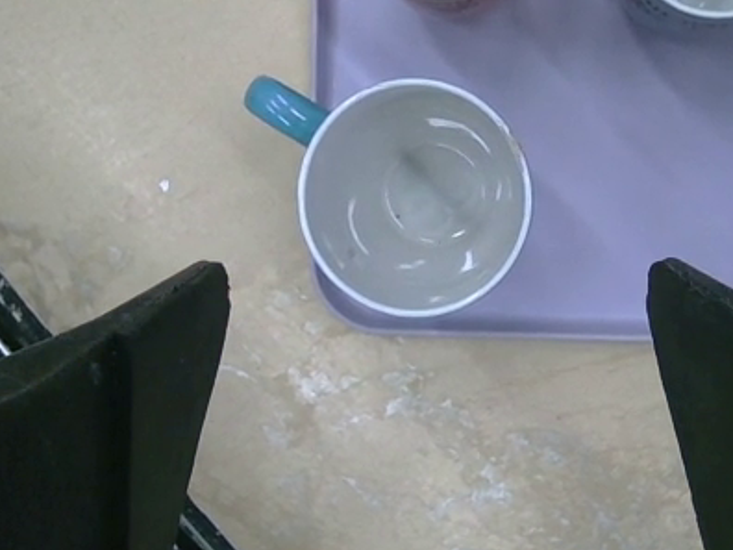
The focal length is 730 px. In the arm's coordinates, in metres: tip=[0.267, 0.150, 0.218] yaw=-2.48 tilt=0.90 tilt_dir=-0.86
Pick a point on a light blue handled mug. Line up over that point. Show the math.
Light blue handled mug: at (415, 186)
Spot straight below the gripper: (466, 229)
Error right in the picture ≈ -0.025 m
Error up in the picture ≈ 0.020 m
Picture right, in the arm's axes = (cos(yaw), sin(yaw)) = (cos(-2.48), sin(-2.48)) = (-0.789, -0.614)
Picture up, in the arm's axes = (-sin(yaw), cos(yaw)) = (0.614, -0.789)
Move = error right × picture right + error up × picture up = -0.025 × (-0.789, -0.614) + 0.020 × (0.614, -0.789) = (0.032, 0.000) m
Target = tip + move = (0.267, 0.150) + (0.032, 0.000) = (0.299, 0.150) m
Distance to move = √(0.032² + 0.000²) = 0.032 m
Lined up already (within 0.02 m)? 0.032 ≥ 0.02, so no
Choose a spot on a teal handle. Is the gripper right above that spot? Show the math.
Teal handle: at (271, 100)
Spot straight below the gripper: (466, 229)
Error right in the picture ≈ -0.069 m
Error up in the picture ≈ 0.051 m
Picture right, in the arm's axes = (cos(yaw), sin(yaw)) = (cos(-2.48), sin(-2.48)) = (-0.789, -0.614)
Picture up, in the arm's axes = (-sin(yaw), cos(yaw)) = (0.614, -0.789)
Move = error right × picture right + error up × picture up = -0.069 × (-0.789, -0.614) + 0.051 × (0.614, -0.789) = (0.086, 0.002) m
Target = tip + move = (0.267, 0.150) + (0.086, 0.002) = (0.353, 0.152) m
Distance to move = √(0.086² + 0.002²) = 0.086 m
Lined up (within 0.02 m)? 0.086 ≥ 0.02, so no
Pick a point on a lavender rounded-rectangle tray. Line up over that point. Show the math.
Lavender rounded-rectangle tray: at (654, 137)
Spot straight below the gripper: (466, 229)
Error right in the picture ≈ 0.089 m
Error up in the picture ≈ 0.043 m
Picture right, in the arm's axes = (cos(yaw), sin(yaw)) = (cos(-2.48), sin(-2.48)) = (-0.789, -0.614)
Picture up, in the arm's axes = (-sin(yaw), cos(yaw)) = (0.614, -0.789)
Move = error right × picture right + error up × picture up = 0.089 × (-0.789, -0.614) + 0.043 × (0.614, -0.789) = (-0.044, -0.089) m
Target = tip + move = (0.267, 0.150) + (-0.044, -0.089) = (0.223, 0.061) m
Distance to move = √((-0.044)² + (-0.089)²) = 0.099 m
Lined up already (within 0.02 m)? 0.099 ≥ 0.02, so no
